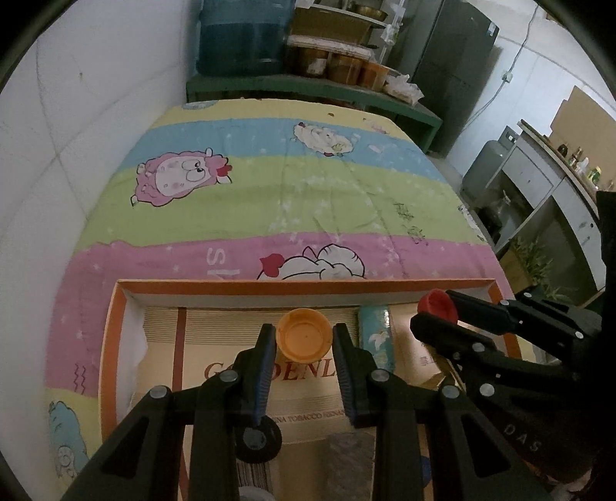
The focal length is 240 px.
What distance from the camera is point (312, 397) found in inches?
4.95

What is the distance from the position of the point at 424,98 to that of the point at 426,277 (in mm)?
1829

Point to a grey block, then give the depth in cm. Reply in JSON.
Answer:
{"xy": [350, 458], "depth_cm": 8.9}

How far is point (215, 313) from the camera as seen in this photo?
14.3cm

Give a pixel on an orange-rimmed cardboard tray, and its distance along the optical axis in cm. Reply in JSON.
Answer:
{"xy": [308, 286], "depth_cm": 13.6}

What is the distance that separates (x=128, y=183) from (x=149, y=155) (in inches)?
2.39

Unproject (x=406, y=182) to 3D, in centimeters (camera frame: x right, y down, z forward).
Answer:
(13.8, -11.7, 28.5)

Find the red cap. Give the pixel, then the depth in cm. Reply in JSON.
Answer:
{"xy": [437, 303], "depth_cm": 13.6}

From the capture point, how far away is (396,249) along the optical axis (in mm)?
208

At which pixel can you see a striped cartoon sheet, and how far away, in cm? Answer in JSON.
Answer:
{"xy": [292, 193], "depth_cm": 22.3}

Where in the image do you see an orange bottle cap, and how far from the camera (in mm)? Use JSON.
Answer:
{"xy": [305, 334], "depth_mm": 124}

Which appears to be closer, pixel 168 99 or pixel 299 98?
pixel 168 99

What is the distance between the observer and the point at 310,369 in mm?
135

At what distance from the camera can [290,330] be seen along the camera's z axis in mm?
125

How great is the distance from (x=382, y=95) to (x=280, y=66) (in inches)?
12.86

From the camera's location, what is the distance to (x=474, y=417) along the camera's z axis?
49mm

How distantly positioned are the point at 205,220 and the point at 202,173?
7.4 centimetres

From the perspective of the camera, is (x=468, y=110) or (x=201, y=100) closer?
(x=201, y=100)

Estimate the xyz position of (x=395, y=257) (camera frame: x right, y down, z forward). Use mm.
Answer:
(82, -10, 203)

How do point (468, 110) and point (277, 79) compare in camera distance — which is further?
point (468, 110)

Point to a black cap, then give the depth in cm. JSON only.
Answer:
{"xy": [258, 438], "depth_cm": 9.4}

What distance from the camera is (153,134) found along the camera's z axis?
10.52 inches

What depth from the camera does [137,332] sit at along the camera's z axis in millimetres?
121
